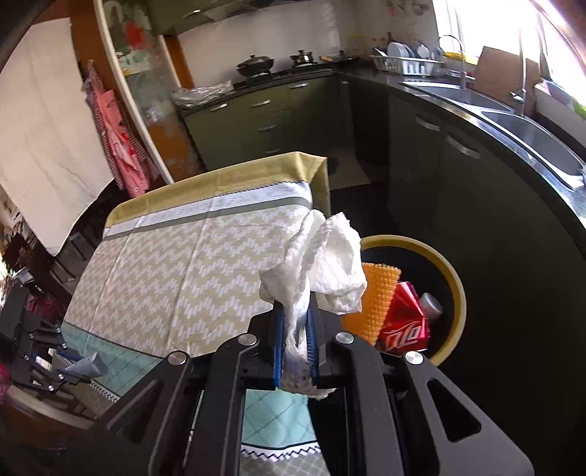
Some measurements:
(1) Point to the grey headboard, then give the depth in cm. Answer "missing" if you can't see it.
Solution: missing
